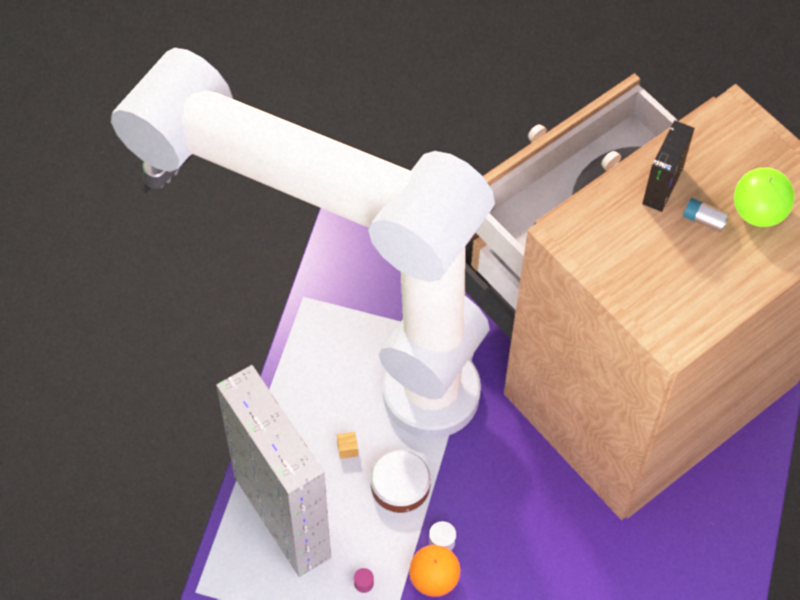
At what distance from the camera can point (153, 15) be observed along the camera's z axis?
11.748ft

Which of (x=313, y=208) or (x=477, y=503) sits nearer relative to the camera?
(x=477, y=503)

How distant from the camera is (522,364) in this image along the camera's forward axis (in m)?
2.25

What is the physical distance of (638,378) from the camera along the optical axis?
1962 mm

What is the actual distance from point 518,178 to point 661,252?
28.5cm

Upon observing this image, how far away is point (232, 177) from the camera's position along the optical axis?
3367 millimetres

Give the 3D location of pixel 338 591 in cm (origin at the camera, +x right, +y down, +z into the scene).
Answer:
(-8.5, 40.1, 221.7)

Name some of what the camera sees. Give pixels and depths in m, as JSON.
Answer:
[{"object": "can", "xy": [400, 481], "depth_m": 2.262}, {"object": "battery", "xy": [706, 215], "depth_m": 1.966}]

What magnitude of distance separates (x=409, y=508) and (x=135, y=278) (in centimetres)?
117.3

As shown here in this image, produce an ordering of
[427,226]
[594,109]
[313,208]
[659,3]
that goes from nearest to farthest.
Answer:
[427,226]
[594,109]
[313,208]
[659,3]

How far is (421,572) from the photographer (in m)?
2.17

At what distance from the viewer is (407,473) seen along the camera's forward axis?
2268 millimetres

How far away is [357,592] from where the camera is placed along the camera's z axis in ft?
7.27

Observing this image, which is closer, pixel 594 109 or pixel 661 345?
pixel 661 345

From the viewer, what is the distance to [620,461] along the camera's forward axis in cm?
215.6

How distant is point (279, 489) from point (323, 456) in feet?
1.02

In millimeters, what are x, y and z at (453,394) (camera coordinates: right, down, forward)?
(76, 135, 2305)

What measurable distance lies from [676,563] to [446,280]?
55.8cm
